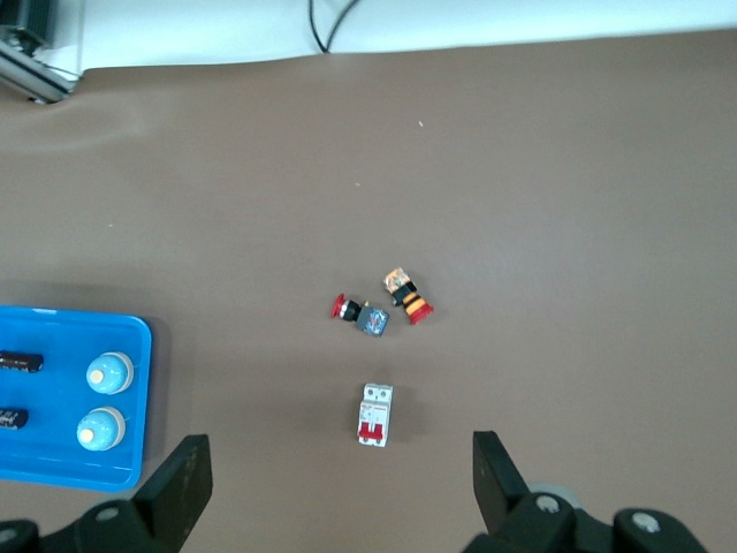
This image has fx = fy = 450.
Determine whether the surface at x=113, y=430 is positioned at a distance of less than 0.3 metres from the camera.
Nope.
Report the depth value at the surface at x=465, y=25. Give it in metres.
That's 0.654 metres.
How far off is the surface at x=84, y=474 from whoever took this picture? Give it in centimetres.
Somewhere near 67.7 centimetres.
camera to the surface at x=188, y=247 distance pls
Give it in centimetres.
It's about 69.2 centimetres away.
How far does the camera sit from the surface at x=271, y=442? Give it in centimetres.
It's 65.7 centimetres away.
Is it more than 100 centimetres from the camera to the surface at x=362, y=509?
Nope.
